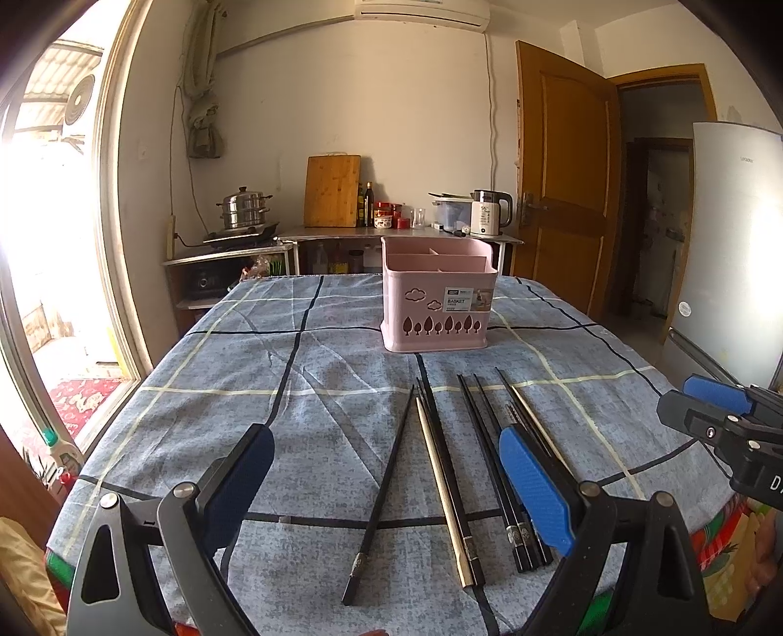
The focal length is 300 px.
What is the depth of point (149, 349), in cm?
115.1
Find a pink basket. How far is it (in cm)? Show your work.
Location: (439, 283)
Edges: (384, 294), (492, 295)
Span in pixels = sqrt((492 - 384)^2 + (295 - 294)^2) = 108 px
Physical span: about 14.5 cm
Depth = focal length * physical span / span in pixels = 300 * 14.5 / 108 = 40.3 cm
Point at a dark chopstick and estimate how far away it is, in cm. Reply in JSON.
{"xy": [360, 561], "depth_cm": 15.5}
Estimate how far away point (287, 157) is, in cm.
147.4
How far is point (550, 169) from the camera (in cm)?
126.0
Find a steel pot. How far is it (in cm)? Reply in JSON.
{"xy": [243, 208], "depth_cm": 129.6}
